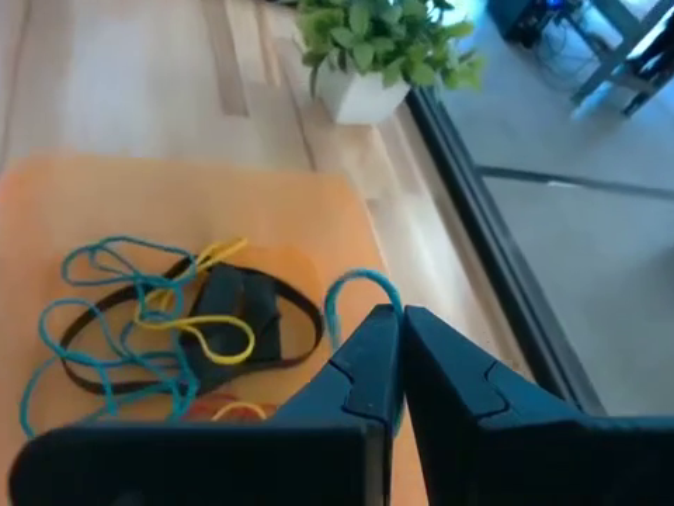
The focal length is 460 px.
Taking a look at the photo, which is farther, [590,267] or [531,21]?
[531,21]

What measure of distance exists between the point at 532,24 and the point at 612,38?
0.540 meters

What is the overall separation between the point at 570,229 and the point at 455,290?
202.5cm

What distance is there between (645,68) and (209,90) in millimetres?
3760

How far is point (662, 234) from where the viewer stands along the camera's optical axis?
2418 mm

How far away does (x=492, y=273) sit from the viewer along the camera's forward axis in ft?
1.279

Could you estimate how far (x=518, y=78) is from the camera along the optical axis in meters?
2.902

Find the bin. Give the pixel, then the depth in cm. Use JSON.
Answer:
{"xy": [14, 190], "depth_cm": 22.0}

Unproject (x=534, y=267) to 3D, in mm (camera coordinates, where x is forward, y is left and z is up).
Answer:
(1854, -819, -61)

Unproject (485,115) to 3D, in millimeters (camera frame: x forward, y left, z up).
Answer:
(2441, -807, 745)

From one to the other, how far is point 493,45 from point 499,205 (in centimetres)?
163.0

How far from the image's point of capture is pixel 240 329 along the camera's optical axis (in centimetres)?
25.2

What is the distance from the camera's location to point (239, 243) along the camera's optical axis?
30.7 cm

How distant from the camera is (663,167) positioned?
9.687 ft

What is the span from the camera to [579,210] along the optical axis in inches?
88.31

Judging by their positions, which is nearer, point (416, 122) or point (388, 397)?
point (388, 397)

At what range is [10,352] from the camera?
23.4cm

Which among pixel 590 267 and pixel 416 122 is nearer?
pixel 416 122

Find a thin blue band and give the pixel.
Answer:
(364, 273)
